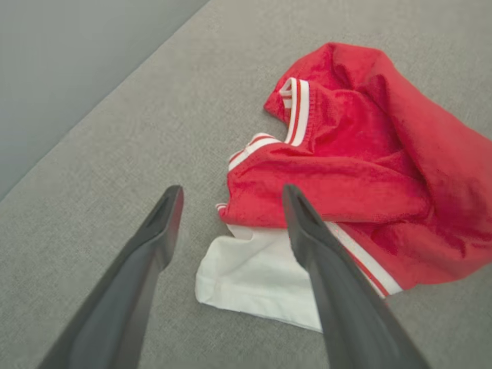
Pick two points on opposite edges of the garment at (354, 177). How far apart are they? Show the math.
Actual span ≈ 20.2 cm
Edge pixels: (264, 106), (474, 271)
Apparent span = √((474 - 264)² + (271 - 106)²) = 267 px
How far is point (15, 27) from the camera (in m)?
0.323
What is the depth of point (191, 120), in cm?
26.4
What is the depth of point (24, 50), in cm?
34.8
